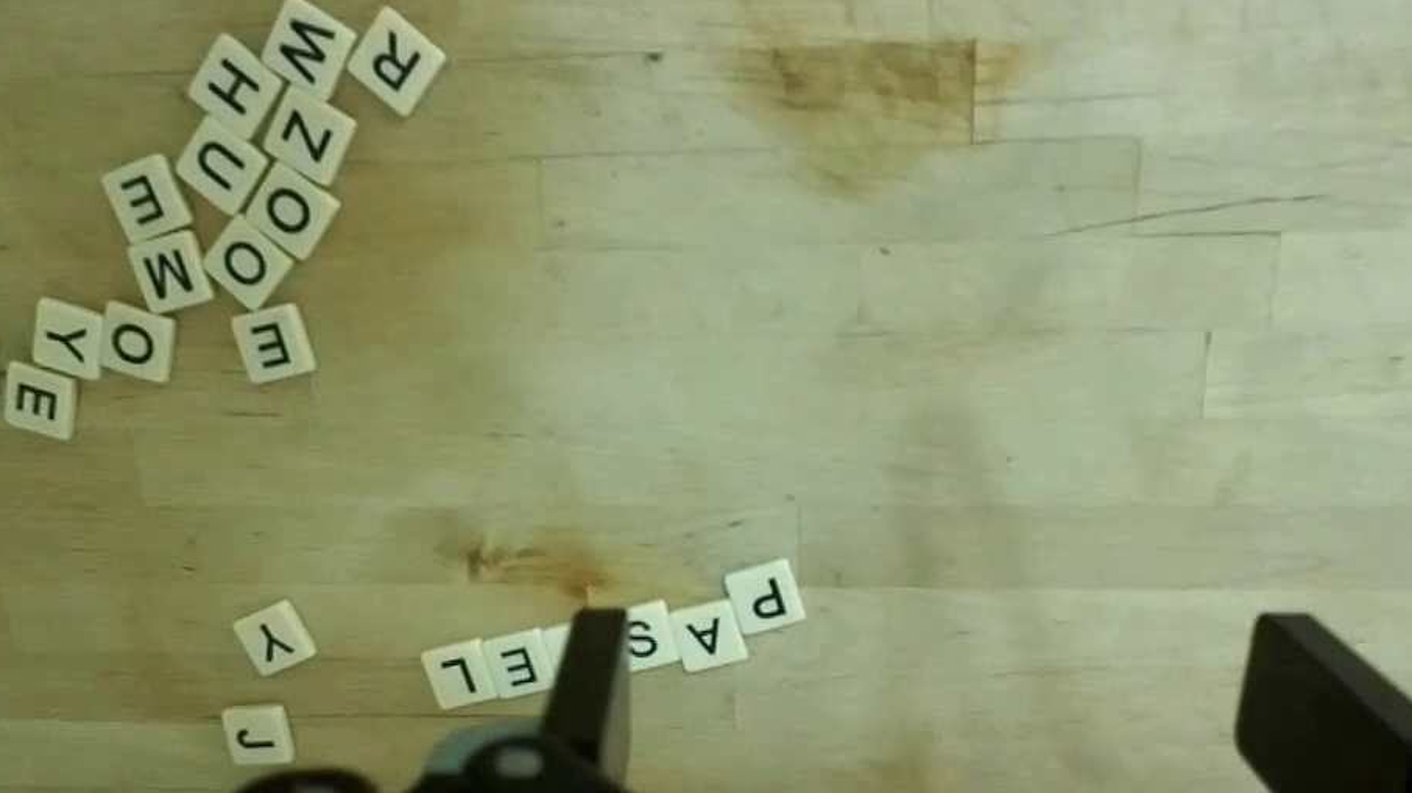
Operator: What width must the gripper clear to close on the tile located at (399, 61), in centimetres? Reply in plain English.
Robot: From the image, the width of the tile located at (399, 61) is estimated at 2.0 cm.
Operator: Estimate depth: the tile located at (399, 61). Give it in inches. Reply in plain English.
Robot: Measured from the camera, the tile located at (399, 61) is 11.3 in away.
